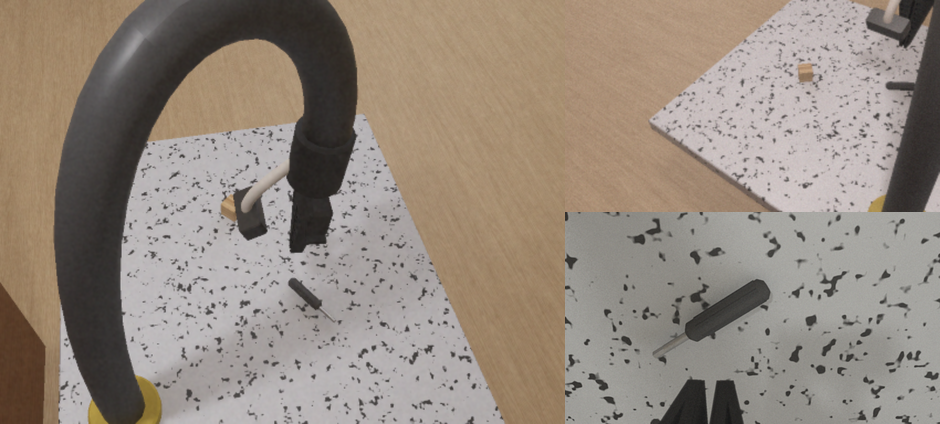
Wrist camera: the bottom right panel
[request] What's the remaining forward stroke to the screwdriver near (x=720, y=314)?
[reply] 10.1 cm
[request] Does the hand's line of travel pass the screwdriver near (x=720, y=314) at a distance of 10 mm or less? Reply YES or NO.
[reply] NO
